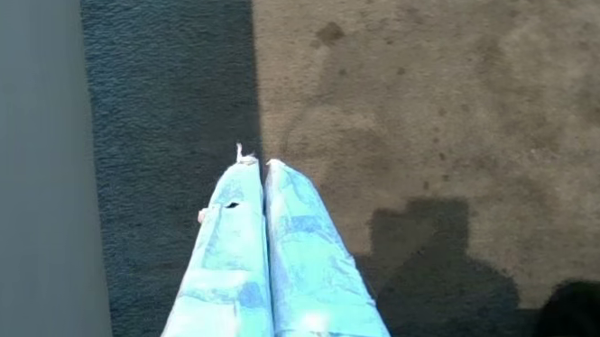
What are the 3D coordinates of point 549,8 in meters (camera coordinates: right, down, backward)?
(0.228, -0.148, -0.602)

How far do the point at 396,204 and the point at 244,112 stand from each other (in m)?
0.175

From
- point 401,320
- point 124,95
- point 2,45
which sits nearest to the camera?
point 2,45

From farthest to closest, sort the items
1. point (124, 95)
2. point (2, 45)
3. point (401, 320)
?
point (401, 320) > point (124, 95) > point (2, 45)

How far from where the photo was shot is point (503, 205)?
61.1cm

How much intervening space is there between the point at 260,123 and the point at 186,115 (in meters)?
0.072

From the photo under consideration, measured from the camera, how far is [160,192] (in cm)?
56.6

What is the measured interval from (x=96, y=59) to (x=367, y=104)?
0.872ft

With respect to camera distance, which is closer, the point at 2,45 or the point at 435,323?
the point at 2,45

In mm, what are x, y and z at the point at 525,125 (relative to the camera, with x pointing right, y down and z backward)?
(212, -39, -608)

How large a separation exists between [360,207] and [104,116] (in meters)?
0.268

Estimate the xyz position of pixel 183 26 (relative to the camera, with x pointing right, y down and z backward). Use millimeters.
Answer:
(-113, -136, -559)

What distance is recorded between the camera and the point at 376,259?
0.598 metres

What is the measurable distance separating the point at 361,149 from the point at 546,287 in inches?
9.18

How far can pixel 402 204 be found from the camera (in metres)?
0.598

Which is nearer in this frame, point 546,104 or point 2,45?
point 2,45

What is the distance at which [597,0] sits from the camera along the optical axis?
60.6 centimetres

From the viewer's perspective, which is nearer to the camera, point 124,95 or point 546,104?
point 124,95

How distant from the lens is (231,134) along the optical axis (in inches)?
22.50

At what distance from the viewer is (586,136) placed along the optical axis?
2.019ft

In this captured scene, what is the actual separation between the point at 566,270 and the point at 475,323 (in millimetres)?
101

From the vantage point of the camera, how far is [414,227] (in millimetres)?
601

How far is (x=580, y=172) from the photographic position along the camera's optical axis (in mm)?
617
